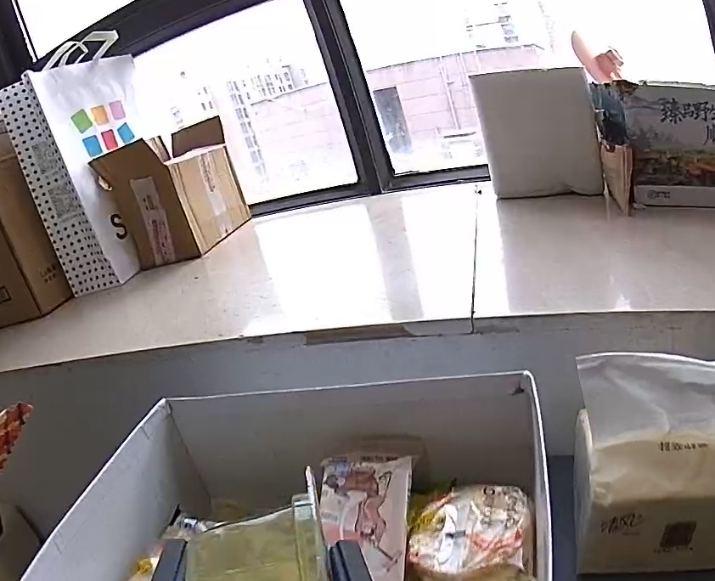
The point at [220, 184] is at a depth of 90.0 centimeters.
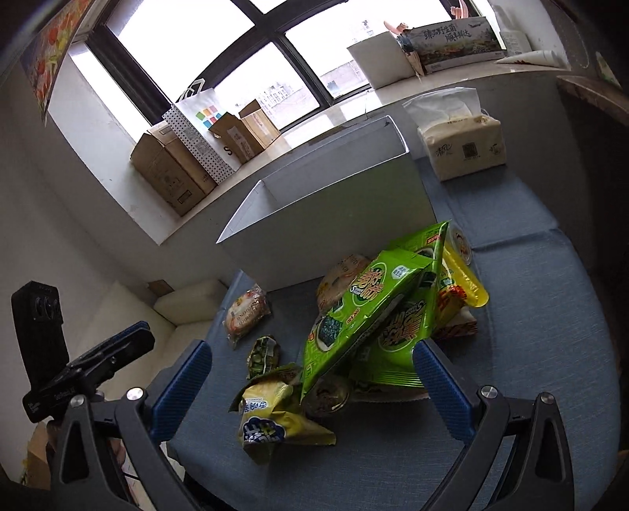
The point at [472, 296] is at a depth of 16.0 centimeters.
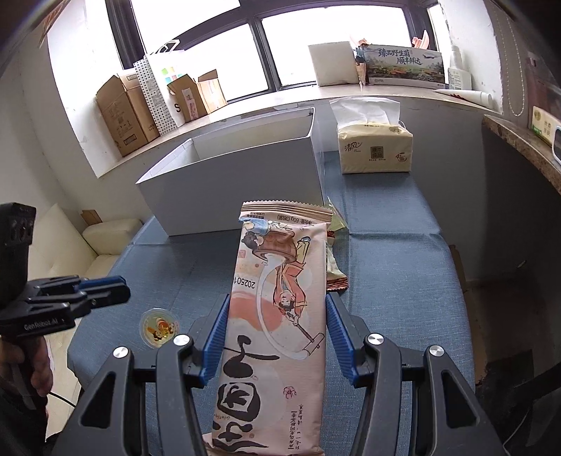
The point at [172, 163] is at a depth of 38.2 centimeters.
